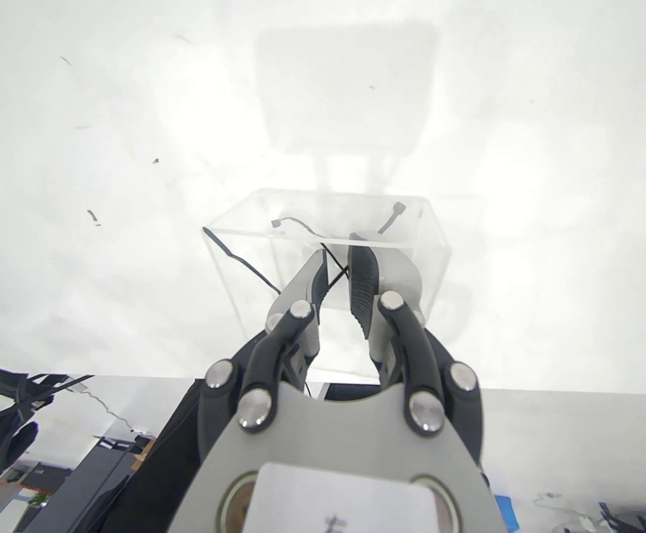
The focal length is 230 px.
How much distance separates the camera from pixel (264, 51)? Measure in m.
0.09 m.
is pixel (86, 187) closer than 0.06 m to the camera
Nope.
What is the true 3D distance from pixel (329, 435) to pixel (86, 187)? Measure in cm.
19 cm.
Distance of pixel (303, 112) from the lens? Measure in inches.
4 in.
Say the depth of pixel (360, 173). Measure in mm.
108 mm.
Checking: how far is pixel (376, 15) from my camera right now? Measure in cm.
8 cm.
